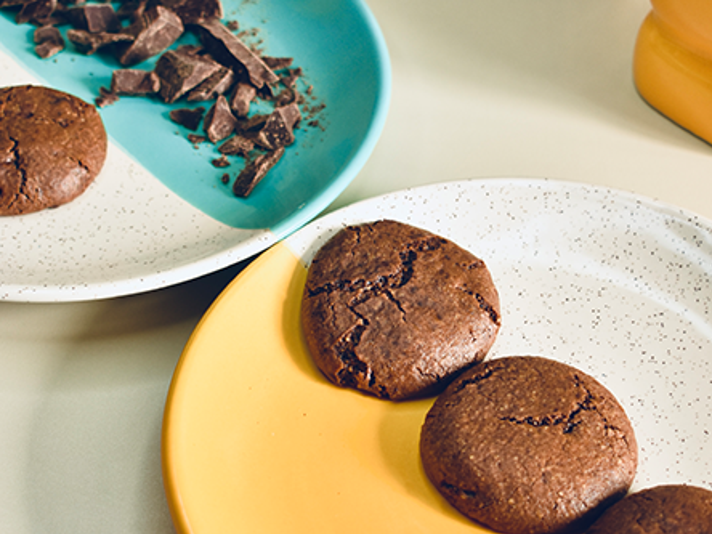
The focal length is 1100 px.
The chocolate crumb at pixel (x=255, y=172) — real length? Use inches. roughly 0.9 inches
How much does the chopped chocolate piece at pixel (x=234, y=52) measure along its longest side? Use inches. roughly 1.4 inches
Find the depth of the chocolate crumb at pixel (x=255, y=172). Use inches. roughly 15.1 inches
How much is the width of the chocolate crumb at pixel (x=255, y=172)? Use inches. roughly 0.3 inches
